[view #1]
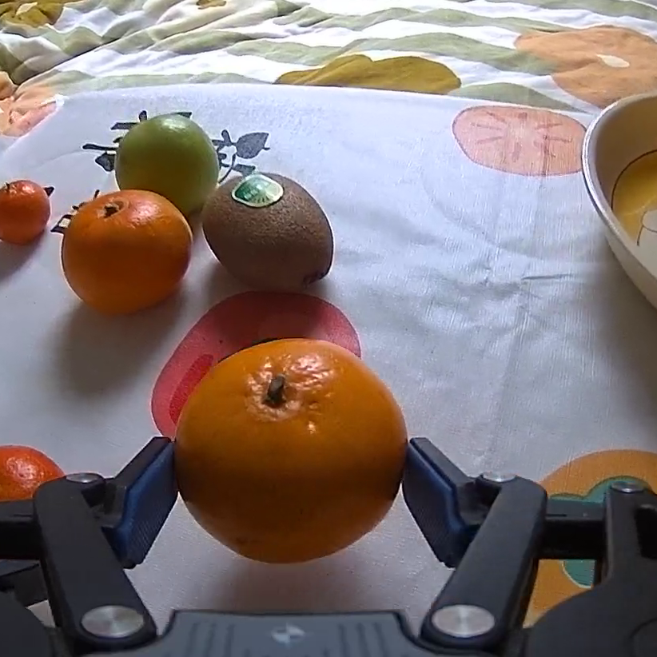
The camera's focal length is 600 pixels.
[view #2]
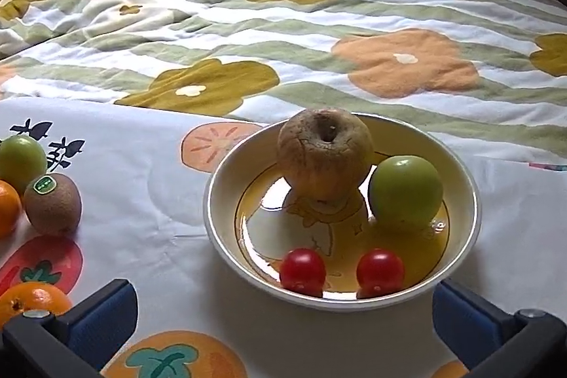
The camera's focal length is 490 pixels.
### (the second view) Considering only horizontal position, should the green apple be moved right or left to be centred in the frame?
left

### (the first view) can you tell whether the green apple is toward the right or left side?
left

